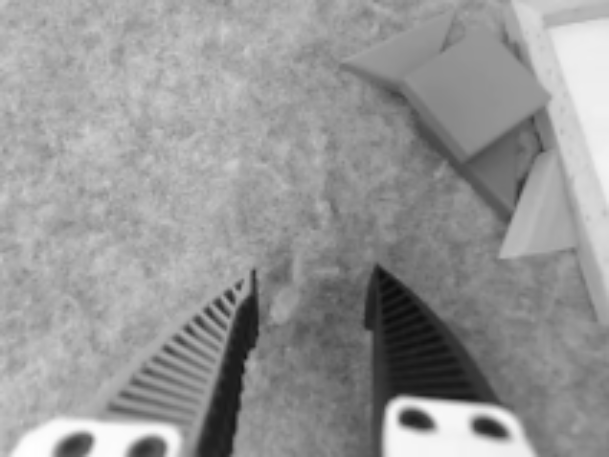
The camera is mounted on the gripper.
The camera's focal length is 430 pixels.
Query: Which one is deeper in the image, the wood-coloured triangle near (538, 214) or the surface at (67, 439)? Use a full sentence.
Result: Of the pair the surface at (67, 439) and the wood-coloured triangle near (538, 214), the one farther out is the wood-coloured triangle near (538, 214).
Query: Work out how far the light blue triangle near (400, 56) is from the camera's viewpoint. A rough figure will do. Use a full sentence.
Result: Judging by eye, the light blue triangle near (400, 56) is 15 cm from the camera.
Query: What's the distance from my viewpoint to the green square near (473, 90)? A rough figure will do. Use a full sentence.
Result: From where the picture was taken, the green square near (473, 90) is about 14 cm away.
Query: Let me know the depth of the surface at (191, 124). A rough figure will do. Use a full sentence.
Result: The camera sees the surface at (191, 124) at a depth of 16 cm.
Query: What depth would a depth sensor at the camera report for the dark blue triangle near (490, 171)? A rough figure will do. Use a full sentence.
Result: The estimated depth of the dark blue triangle near (490, 171) from the camera is 15 cm.
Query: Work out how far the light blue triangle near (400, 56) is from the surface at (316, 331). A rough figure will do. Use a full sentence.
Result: The surface at (316, 331) lies at a distance from the light blue triangle near (400, 56) of about 10 cm.
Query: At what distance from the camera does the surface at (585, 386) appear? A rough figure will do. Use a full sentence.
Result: Seen from the camera, the surface at (585, 386) lies at a depth of 14 cm.
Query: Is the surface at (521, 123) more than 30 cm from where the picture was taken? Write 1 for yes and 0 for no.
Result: 0
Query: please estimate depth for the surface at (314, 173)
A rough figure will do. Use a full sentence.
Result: Measured from the camera, the surface at (314, 173) is 16 cm away.
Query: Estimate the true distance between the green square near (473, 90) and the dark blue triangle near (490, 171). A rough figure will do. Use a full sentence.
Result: A straight line from the green square near (473, 90) to the dark blue triangle near (490, 171) would be 3 cm long.
